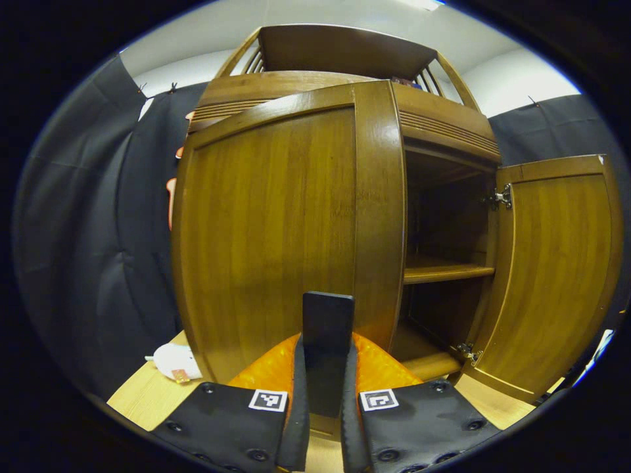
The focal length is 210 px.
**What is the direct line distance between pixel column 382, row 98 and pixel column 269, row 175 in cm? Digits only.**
13.2

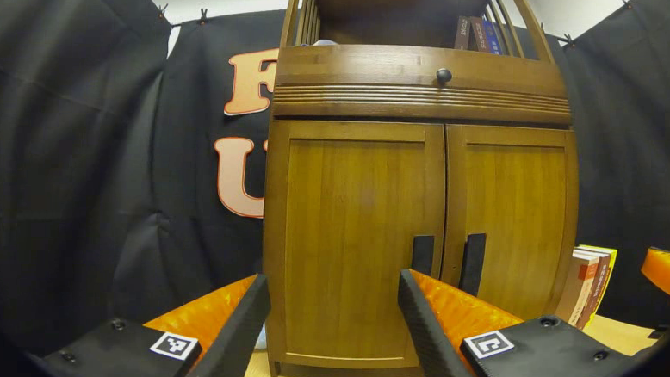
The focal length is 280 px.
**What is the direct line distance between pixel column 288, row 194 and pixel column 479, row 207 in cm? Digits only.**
29.5

